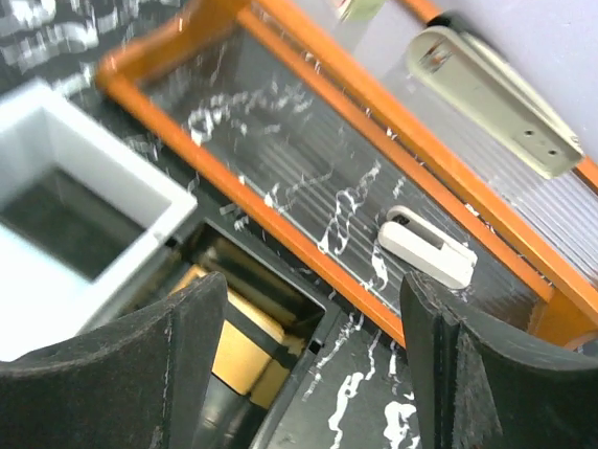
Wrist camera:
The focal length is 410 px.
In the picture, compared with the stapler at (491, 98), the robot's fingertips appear lower.
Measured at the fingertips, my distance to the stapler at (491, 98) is 0.227 m.
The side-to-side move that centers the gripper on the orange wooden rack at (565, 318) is 0.251 m to the right.
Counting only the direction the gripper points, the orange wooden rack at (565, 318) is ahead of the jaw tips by 0.117 m.
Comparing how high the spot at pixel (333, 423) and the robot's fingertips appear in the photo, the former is lower.
